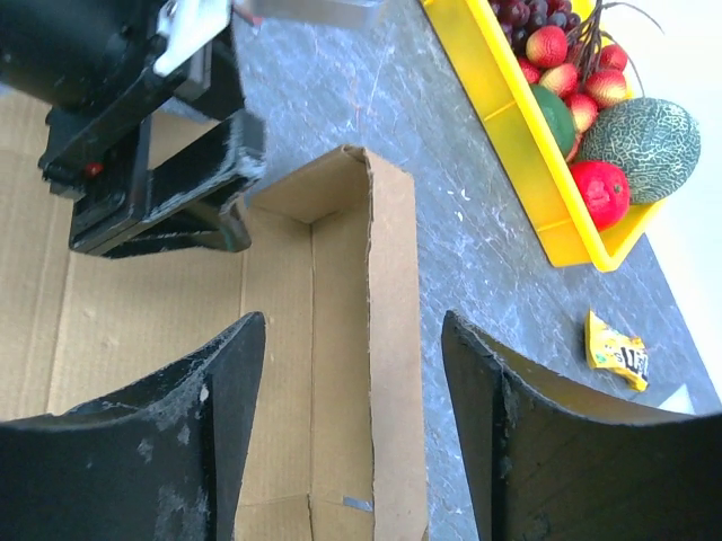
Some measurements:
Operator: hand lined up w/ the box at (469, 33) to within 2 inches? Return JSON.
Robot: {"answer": false}
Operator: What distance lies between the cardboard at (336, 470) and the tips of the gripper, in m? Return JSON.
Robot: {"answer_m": 0.151}
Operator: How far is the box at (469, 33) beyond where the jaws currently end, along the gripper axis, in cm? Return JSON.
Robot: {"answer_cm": 34.4}
